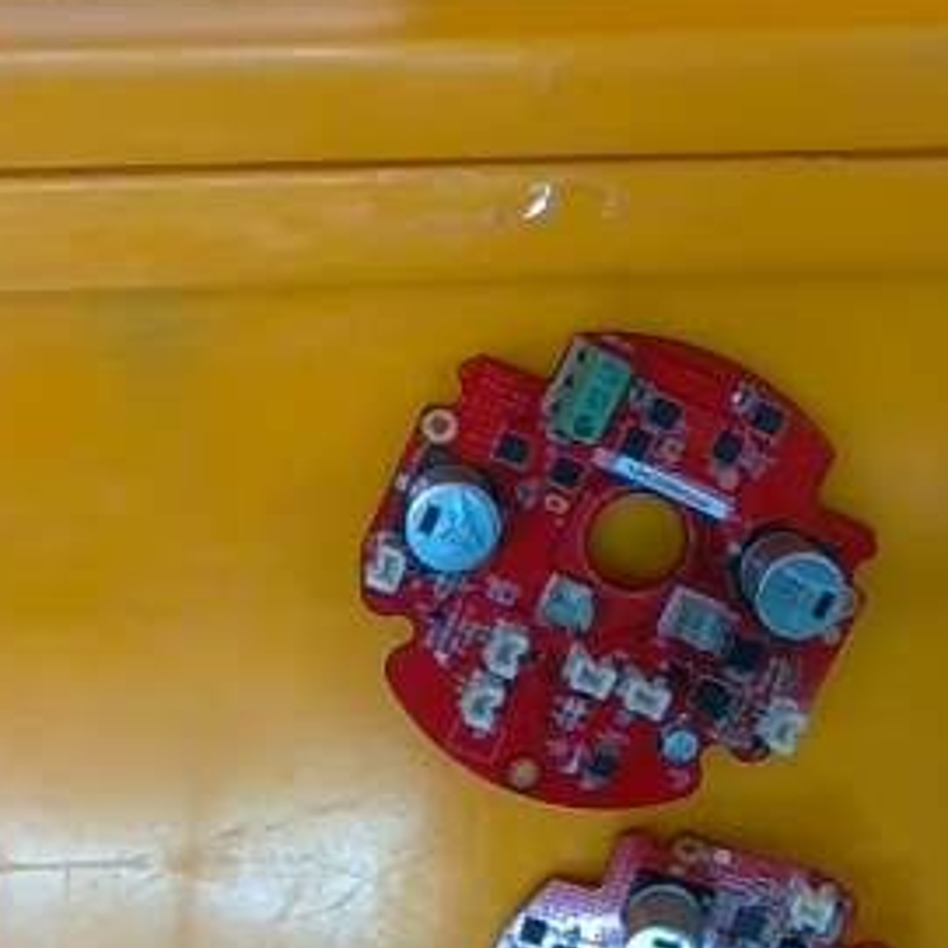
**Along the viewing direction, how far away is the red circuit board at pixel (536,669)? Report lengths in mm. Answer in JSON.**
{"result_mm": 258}

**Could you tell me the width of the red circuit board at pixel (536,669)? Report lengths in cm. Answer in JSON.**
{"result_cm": 9.0}

